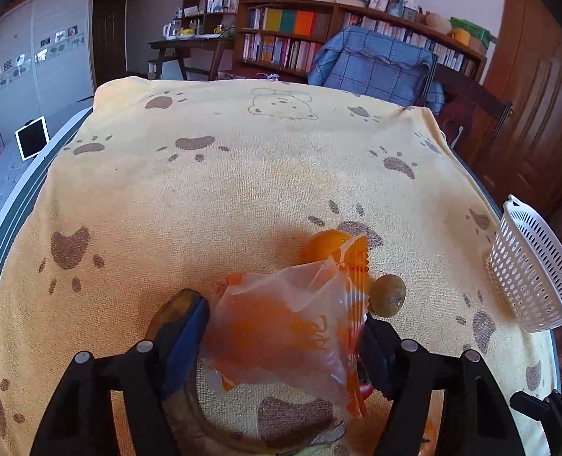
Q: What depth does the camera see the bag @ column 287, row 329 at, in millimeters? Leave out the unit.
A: 83
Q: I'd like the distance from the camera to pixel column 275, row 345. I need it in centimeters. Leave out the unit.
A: 8.2
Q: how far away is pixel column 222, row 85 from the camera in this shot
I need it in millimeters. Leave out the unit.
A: 333
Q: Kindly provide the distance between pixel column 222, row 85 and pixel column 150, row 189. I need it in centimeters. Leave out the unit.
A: 25.8
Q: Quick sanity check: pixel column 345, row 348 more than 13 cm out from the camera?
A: No
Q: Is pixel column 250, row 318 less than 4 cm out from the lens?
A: No
